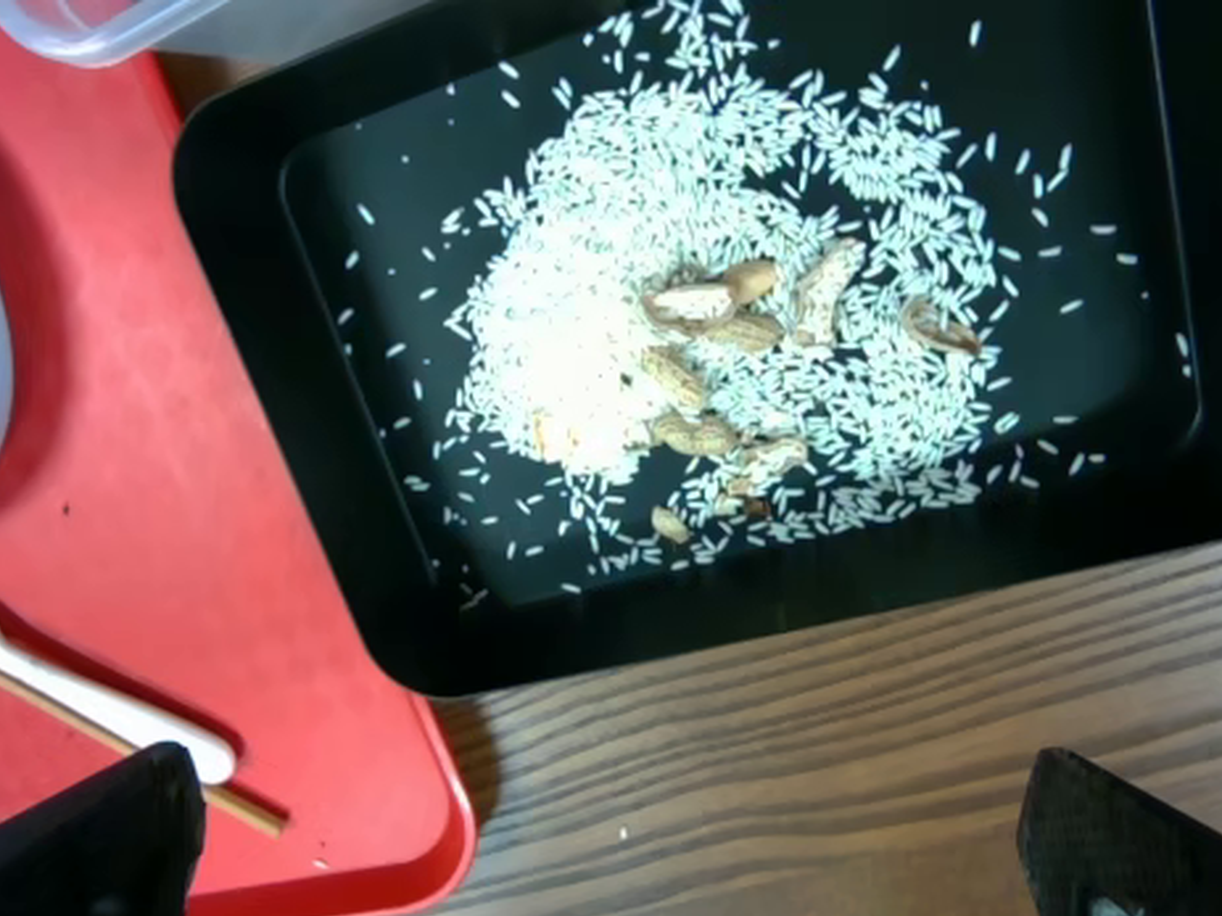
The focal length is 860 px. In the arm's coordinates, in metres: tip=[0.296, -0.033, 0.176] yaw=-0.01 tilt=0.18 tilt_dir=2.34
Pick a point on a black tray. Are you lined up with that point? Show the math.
Black tray: at (1210, 291)
Going straight down, the gripper lands at: (685, 420)
Gap right in the picture ≈ 0.141 m
Gap up in the picture ≈ 0.041 m
Picture right, in the arm's axes = (cos(yaw), sin(yaw)) = (cos(-0.01), sin(-0.01)) = (1.000, -0.010)
Picture up, in the arm's axes = (-sin(yaw), cos(yaw)) = (0.010, 1.000)
Move = gap right · picture right + gap up · picture up = 0.141 · (1.000, -0.010) + 0.041 · (0.010, 1.000) = (0.141, 0.040) m
New position = tip + move = (0.296, -0.033) + (0.141, 0.040) = (0.437, 0.007) m
Distance to move = √(0.141² + 0.040²) = 0.147 m
Lined up (within 0.02 m)? 0.147 ≥ 0.02, so no
